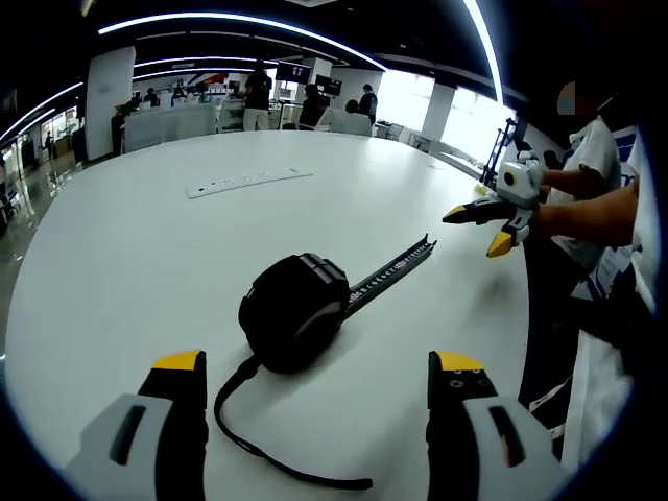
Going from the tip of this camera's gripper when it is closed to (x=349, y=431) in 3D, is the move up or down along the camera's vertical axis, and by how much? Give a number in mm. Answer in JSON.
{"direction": "down", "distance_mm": 77}

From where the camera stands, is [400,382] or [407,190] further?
[407,190]

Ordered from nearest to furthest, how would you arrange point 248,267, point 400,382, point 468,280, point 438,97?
point 400,382 → point 248,267 → point 468,280 → point 438,97

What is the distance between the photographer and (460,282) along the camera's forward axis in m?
0.302

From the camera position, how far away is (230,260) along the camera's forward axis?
241mm

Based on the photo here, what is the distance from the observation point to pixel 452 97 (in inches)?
147.53

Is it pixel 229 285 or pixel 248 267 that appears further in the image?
pixel 248 267

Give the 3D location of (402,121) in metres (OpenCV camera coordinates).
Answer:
(1.936, -3.546, 4.874)

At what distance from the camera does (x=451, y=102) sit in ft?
12.533

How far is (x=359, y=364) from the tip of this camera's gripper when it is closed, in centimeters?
7.7

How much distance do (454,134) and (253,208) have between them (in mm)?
5678

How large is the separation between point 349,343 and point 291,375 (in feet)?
0.202

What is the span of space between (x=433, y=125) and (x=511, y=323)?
5808 millimetres

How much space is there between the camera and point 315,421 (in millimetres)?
132

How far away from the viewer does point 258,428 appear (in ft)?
0.387

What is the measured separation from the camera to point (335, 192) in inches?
17.78

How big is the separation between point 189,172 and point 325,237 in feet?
1.220

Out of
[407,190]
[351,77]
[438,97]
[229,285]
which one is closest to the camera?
[229,285]

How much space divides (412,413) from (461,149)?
5.732 metres

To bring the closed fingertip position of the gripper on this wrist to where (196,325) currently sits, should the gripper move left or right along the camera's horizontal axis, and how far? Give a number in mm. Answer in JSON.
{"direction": "left", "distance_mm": 125}

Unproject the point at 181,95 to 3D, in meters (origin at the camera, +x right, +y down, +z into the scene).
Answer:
(-3.472, -3.733, 3.239)

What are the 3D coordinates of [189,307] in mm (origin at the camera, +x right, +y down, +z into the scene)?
(-137, 51, 180)

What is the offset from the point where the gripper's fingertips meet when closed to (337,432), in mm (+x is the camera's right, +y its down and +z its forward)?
(3, 76, 12)

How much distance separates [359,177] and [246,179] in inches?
11.62

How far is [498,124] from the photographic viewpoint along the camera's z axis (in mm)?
3239

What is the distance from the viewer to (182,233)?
0.841 feet

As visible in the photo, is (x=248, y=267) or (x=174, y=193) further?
(x=174, y=193)
